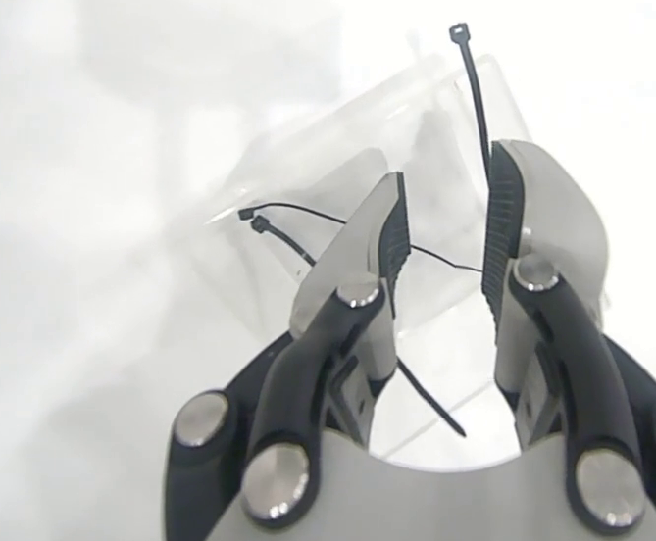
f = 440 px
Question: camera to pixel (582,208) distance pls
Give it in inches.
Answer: roughly 3.4 in

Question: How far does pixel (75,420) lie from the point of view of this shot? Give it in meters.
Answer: roughly 0.192 m

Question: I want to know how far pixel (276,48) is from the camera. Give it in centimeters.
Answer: roughly 13.6 cm

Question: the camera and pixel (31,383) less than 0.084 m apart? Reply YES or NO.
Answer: NO

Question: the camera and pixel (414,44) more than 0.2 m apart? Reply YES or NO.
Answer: NO

